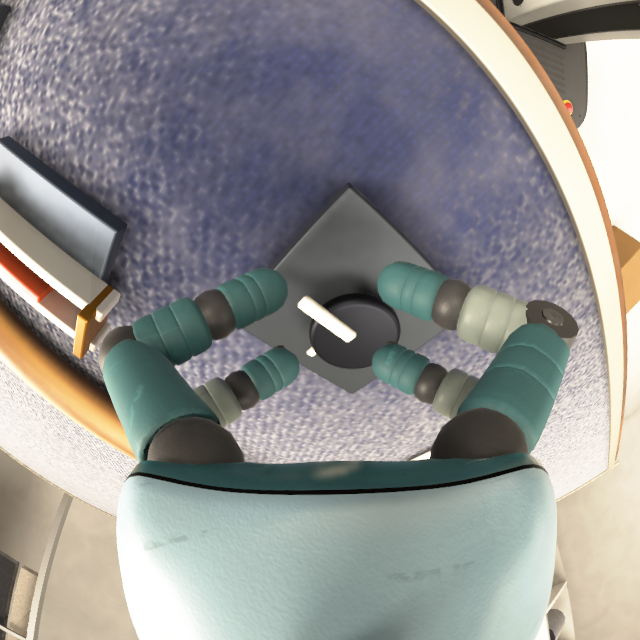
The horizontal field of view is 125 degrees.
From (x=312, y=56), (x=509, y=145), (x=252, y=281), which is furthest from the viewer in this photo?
(x=509, y=145)

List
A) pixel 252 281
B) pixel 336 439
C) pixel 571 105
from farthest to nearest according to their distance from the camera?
pixel 571 105, pixel 336 439, pixel 252 281

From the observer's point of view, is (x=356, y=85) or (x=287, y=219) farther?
(x=287, y=219)

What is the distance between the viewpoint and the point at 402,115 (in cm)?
12.9

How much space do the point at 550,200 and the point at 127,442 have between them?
461mm

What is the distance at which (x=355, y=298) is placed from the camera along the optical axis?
15.8 centimetres

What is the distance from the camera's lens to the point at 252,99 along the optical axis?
125mm

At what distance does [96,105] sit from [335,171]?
0.167 meters

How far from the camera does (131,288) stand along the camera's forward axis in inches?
7.85

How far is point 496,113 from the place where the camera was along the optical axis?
0.121 m

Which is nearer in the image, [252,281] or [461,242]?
[252,281]

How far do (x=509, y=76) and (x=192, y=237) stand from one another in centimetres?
22.2

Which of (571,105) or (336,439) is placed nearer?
(336,439)

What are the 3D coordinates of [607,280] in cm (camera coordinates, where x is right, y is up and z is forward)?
(26.3, 3.6, 17.4)

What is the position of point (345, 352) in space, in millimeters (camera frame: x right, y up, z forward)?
(16, -20, 179)

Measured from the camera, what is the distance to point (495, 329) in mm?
69

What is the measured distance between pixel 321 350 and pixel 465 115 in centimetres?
16.8

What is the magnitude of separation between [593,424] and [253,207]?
0.654 metres

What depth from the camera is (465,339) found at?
0.258 ft

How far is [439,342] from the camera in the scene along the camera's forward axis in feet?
0.750

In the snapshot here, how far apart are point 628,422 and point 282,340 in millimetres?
4547

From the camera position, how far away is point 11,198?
12.4cm

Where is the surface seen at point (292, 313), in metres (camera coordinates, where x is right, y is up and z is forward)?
(-0.018, 0.004, 0.192)
